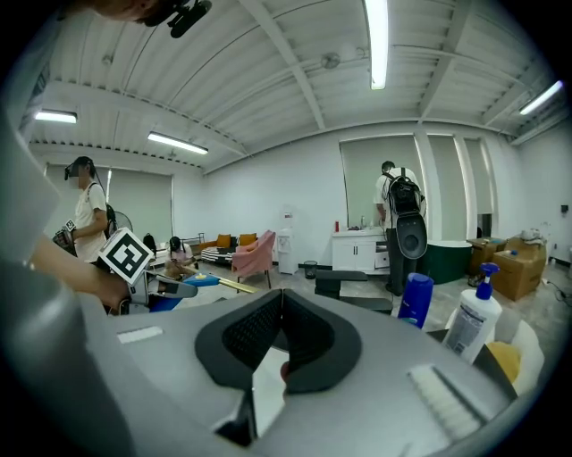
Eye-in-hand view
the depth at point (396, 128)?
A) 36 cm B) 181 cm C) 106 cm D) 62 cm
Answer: B)
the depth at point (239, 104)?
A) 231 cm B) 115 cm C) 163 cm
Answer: C)
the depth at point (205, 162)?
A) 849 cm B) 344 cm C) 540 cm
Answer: B)
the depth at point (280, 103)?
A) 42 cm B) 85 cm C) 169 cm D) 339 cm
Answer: C)
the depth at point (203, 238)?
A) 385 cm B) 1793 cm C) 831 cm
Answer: A)
